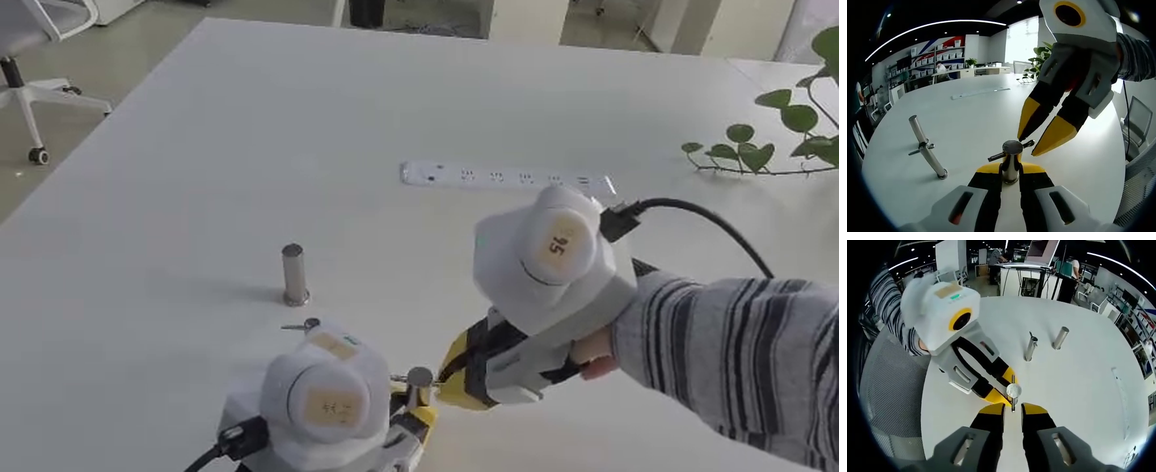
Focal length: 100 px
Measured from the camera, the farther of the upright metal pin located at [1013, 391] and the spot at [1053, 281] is the spot at [1053, 281].
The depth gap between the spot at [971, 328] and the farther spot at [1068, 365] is 0.092 m.
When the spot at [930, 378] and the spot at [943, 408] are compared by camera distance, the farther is the spot at [930, 378].
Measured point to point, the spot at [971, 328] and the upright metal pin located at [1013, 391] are 0.103 m apart.
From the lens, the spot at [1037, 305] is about 0.390 m away.
